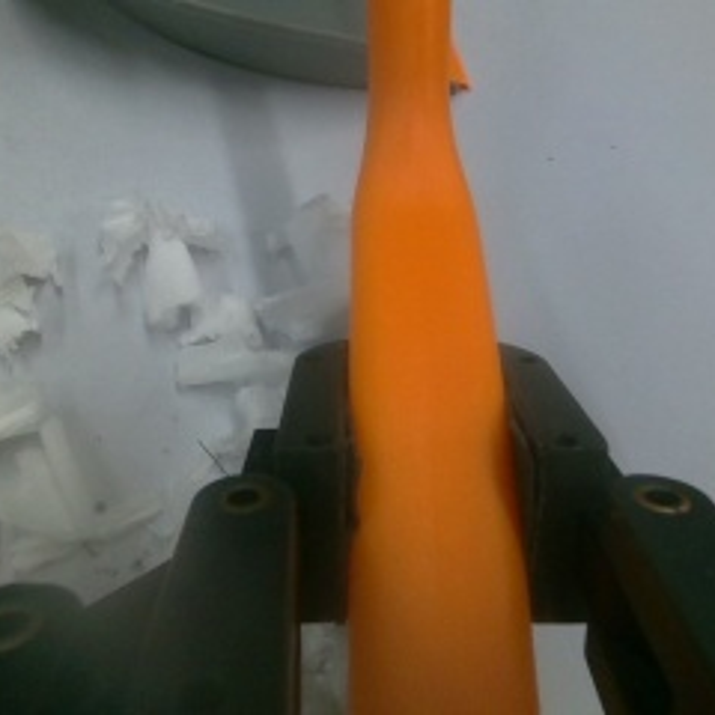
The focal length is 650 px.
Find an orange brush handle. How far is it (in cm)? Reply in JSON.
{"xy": [436, 612], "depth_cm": 7.3}
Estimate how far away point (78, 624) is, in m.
0.060
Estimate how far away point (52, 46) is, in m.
0.219
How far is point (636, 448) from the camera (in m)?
0.170
